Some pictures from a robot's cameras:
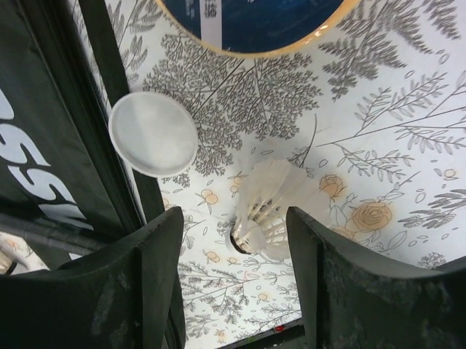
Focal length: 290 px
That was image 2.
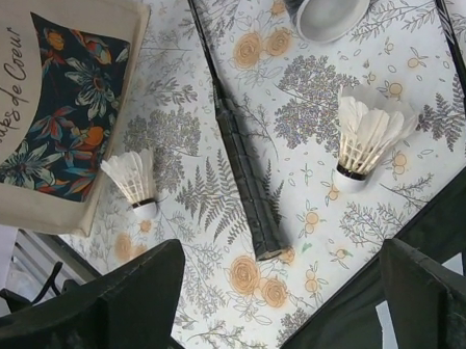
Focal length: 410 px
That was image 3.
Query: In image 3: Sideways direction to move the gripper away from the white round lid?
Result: left
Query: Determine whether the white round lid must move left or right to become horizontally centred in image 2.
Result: right
